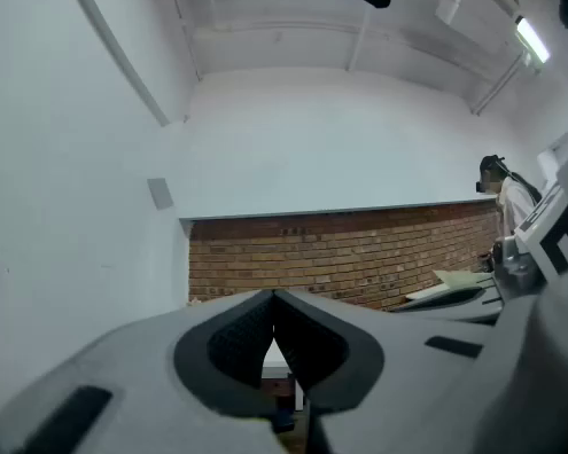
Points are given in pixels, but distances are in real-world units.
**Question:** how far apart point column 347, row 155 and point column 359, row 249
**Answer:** 2.4 feet

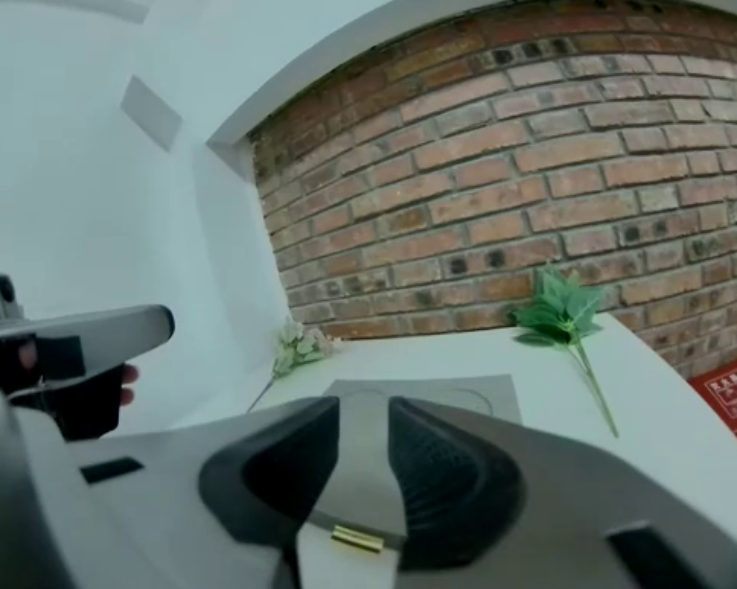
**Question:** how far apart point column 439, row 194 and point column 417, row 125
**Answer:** 0.5 feet

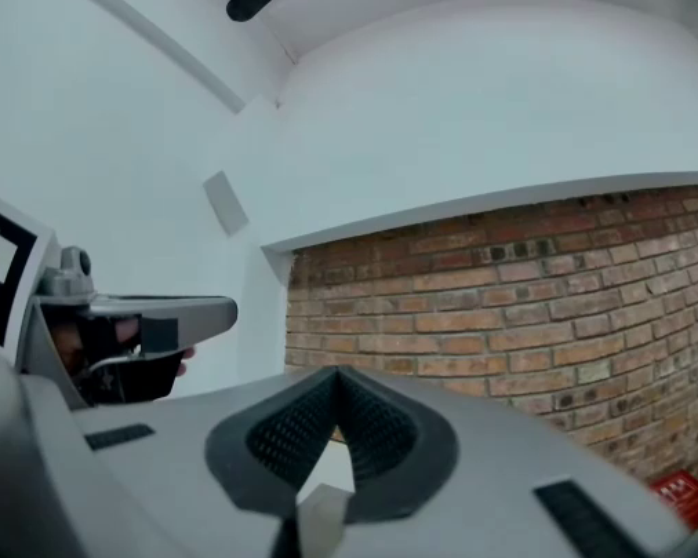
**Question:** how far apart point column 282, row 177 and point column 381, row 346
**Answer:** 2.4 feet

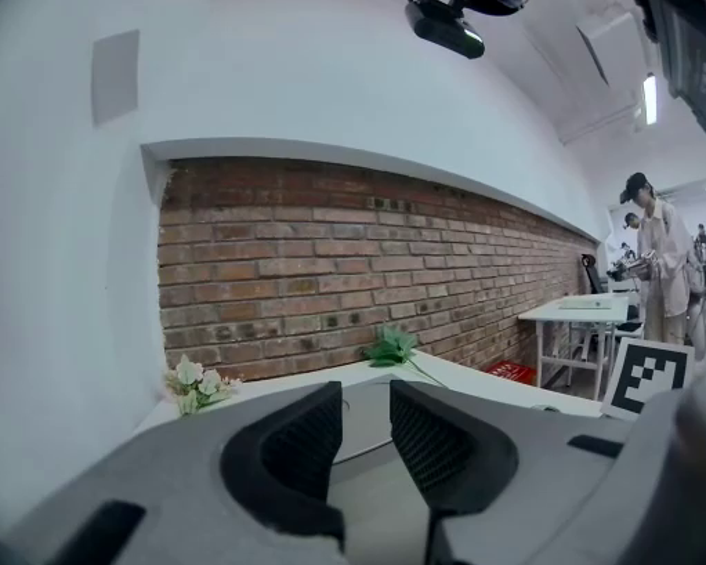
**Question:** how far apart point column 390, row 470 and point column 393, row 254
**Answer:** 2.1 feet

